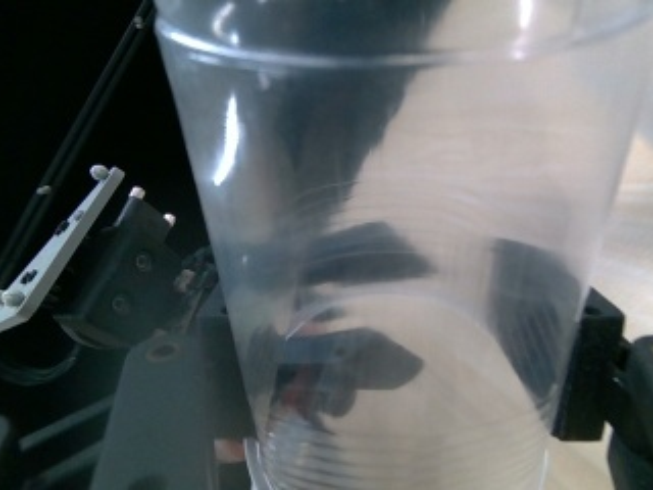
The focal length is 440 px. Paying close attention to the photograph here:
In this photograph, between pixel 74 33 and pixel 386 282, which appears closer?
pixel 386 282

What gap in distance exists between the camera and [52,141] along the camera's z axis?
1.14 metres

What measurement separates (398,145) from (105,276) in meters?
0.16

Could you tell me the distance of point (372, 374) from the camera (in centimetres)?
6.5

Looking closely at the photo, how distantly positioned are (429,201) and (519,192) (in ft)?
0.04

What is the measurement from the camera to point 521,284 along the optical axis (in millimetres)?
62

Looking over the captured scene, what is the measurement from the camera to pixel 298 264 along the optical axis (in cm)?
6.2

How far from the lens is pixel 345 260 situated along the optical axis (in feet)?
0.20

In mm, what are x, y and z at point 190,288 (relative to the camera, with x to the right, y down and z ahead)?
(-60, 20, 201)

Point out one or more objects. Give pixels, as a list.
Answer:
- single clear cup [398,254]

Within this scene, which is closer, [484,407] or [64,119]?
[484,407]

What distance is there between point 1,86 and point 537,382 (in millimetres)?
1340

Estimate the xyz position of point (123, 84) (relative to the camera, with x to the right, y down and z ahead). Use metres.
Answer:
(-0.503, -0.399, 1.125)

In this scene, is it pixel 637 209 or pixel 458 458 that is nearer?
pixel 458 458

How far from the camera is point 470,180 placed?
5.6 cm

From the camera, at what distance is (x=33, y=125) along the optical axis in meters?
1.12

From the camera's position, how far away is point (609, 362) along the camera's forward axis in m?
0.07
